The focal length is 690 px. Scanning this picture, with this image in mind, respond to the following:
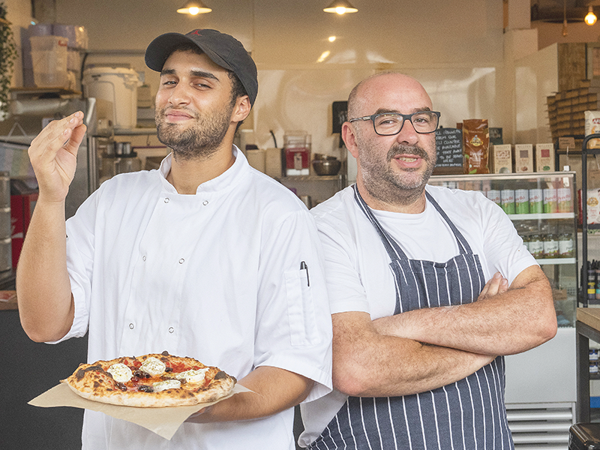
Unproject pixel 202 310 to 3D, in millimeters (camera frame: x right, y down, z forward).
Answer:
(-200, 177, 1421)

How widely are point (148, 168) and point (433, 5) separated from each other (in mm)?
3653

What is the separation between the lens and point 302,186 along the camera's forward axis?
261 inches

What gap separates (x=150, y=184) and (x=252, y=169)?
9.8 inches

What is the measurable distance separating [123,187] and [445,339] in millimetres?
858

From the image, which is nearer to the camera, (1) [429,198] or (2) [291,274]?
(2) [291,274]

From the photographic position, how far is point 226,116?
1.51m

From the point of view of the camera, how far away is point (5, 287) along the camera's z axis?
4043 mm

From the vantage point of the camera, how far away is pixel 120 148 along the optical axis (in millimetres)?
5548

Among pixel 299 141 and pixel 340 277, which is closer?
pixel 340 277

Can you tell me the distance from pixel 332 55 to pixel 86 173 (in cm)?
333

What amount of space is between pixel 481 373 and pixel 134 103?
4.81 meters

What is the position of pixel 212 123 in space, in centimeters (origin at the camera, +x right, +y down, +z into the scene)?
(-19, -22, 148)

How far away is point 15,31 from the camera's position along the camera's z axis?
599 centimetres

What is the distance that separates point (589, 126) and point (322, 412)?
10.2 feet

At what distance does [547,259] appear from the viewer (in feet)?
12.6

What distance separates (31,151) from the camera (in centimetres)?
136

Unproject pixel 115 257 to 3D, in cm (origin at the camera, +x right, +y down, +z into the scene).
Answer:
(-41, 7, 154)

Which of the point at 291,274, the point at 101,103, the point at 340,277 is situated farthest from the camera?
the point at 101,103

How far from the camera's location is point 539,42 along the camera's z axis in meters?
9.94

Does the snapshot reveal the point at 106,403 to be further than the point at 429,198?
No

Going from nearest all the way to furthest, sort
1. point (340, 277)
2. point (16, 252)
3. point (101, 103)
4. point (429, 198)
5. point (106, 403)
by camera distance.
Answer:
point (106, 403), point (340, 277), point (429, 198), point (16, 252), point (101, 103)

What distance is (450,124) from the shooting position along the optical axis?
7.39 m
